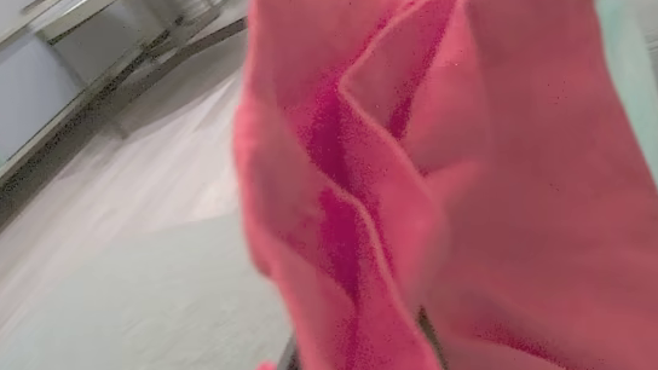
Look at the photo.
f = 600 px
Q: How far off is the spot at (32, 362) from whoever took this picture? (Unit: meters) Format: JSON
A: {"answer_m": 0.431}
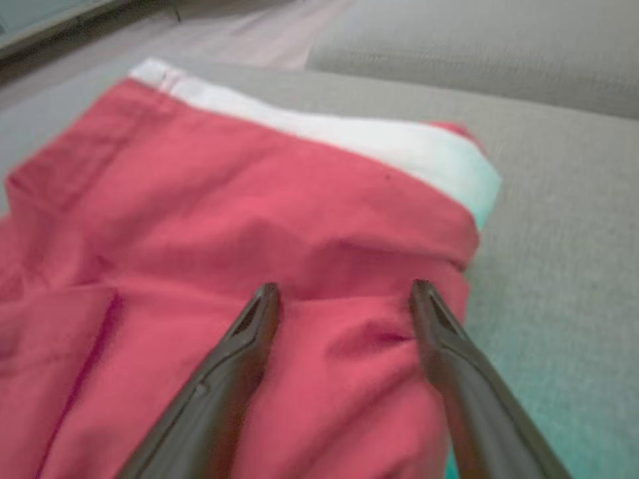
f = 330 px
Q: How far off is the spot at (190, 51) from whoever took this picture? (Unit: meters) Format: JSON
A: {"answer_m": 1.516}
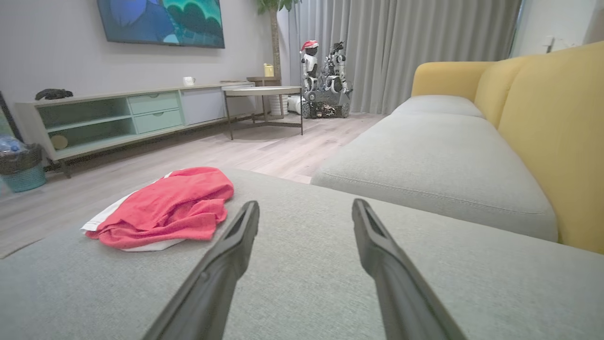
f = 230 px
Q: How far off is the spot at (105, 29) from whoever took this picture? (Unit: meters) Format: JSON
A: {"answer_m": 1.681}
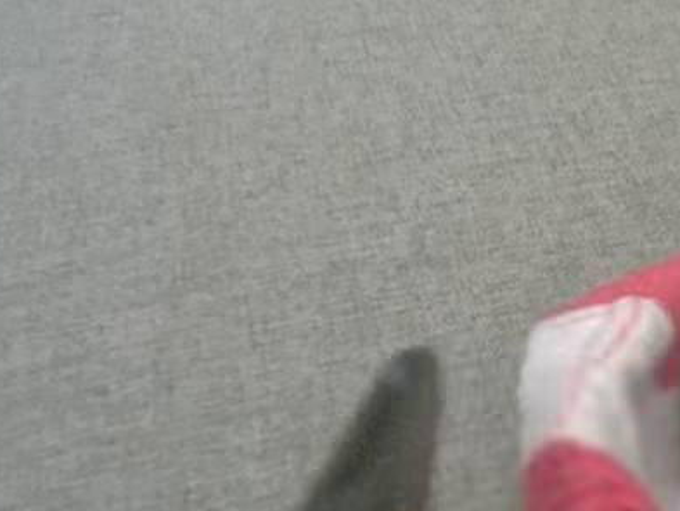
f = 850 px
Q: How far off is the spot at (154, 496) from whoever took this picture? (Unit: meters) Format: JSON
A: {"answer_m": 0.127}
